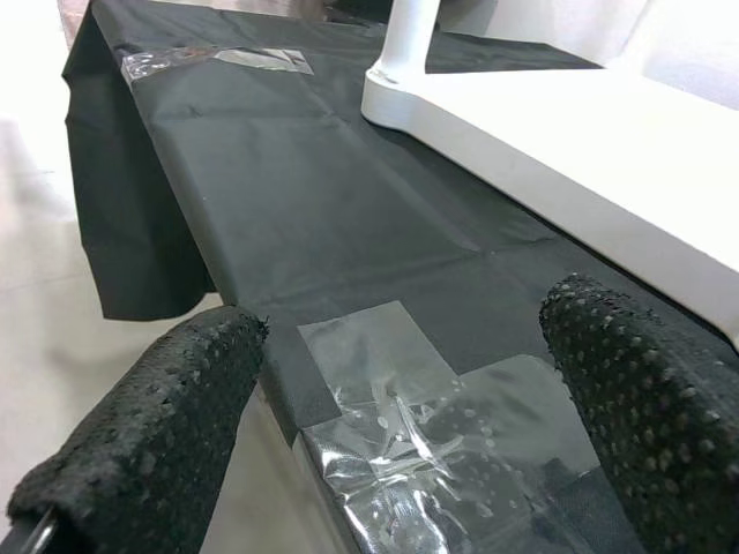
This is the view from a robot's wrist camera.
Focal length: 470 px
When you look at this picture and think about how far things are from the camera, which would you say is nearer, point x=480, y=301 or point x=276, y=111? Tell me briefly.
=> Point x=480, y=301, it seems.
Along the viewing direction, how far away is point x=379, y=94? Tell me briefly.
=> Roughly 0.376 metres from the viewpoint.
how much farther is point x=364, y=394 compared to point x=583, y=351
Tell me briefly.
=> Roughly 0.095 metres.
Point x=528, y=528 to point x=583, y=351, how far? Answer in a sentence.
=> They're about 0.092 metres apart.
